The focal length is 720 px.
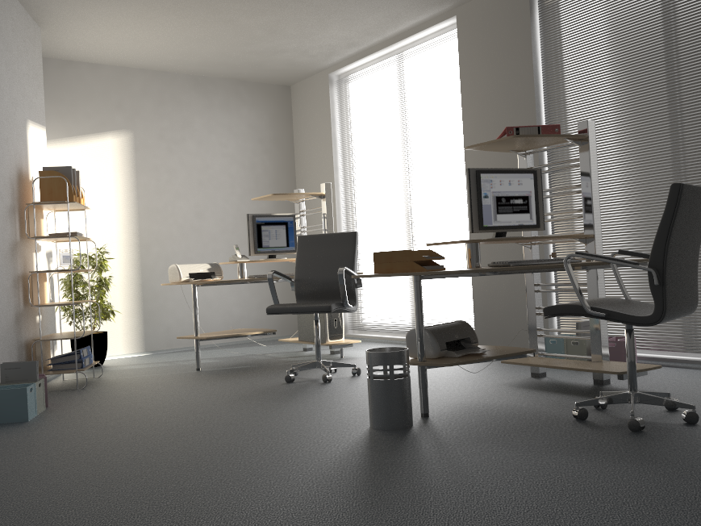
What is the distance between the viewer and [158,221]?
7512 mm

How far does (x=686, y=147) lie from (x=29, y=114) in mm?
4862

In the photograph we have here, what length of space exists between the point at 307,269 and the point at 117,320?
2.80 meters

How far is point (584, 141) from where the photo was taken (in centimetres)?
426

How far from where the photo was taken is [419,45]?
22.3 feet

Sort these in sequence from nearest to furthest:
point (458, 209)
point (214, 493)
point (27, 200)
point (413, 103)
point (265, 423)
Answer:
point (214, 493) < point (265, 423) < point (27, 200) < point (458, 209) < point (413, 103)

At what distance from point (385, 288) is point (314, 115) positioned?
2247 millimetres

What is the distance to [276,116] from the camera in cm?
841

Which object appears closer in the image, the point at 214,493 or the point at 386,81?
the point at 214,493

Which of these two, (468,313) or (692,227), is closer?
(692,227)

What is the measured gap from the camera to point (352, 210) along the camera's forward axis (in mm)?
7780

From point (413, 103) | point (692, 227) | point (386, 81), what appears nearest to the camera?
point (692, 227)

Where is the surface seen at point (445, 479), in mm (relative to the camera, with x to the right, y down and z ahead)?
(338, 769, 2549)

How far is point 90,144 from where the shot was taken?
7130 mm

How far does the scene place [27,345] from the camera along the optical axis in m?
5.26

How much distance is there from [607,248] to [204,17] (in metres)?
3.81

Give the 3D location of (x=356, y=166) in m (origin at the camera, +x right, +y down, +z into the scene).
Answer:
(0.07, -1.06, 7.84)

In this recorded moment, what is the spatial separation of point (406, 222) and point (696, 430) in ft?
14.3

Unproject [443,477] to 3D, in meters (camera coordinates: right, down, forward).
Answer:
(0.33, 0.77, 2.57)

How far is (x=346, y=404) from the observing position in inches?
160

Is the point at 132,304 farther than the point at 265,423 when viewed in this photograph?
Yes

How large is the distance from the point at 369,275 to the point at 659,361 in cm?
236

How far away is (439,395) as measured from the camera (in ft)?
13.7
